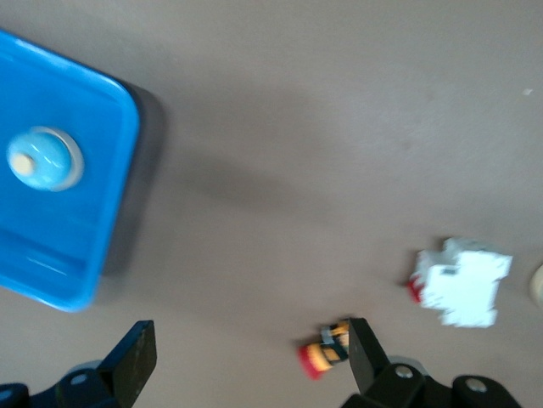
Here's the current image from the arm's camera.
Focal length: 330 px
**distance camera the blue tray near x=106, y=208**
Approx. 32.4 centimetres

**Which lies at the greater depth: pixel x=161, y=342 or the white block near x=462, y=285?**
Pixel x=161, y=342

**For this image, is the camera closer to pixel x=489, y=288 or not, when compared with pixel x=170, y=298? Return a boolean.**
True

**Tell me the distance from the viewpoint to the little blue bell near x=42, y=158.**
Approx. 31.2 centimetres

